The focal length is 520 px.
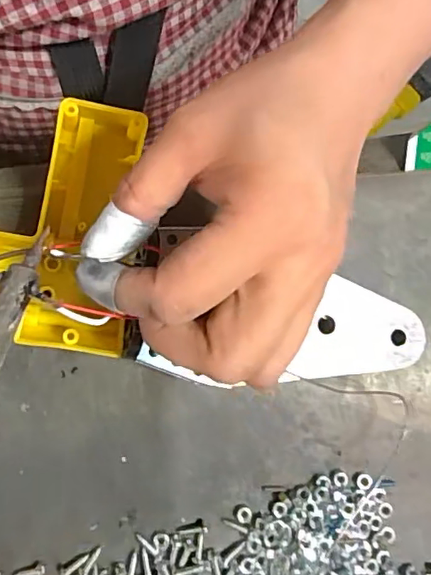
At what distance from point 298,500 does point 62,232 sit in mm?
170

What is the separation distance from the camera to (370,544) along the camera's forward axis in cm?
27.6

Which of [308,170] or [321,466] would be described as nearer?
[308,170]

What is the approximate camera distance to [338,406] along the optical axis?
10.81 inches

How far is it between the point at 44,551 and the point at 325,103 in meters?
0.230

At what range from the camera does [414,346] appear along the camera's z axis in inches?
10.53

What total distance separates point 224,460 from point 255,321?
12.4 centimetres

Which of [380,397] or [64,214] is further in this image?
[380,397]

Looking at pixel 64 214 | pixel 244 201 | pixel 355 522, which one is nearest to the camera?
pixel 244 201

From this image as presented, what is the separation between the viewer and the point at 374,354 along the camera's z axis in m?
0.268

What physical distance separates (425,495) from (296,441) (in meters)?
0.066

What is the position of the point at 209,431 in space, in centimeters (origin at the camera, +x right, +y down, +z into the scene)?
(-0.4, 6.8, 26.6)

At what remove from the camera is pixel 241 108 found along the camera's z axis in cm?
16.2

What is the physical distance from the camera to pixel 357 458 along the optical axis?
0.276 metres

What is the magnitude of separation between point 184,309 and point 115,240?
38 millimetres

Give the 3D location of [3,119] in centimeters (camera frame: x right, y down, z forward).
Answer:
(-13.6, -10.8, 31.2)

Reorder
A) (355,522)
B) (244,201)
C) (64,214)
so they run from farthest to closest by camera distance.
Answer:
(355,522) → (64,214) → (244,201)

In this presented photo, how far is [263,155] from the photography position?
157mm

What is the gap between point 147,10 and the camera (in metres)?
0.254

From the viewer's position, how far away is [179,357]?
0.575 ft

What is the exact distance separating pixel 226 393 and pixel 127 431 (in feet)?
0.167

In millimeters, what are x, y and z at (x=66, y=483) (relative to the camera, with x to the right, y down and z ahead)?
(-72, 92, 256)

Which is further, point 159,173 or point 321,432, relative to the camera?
point 321,432
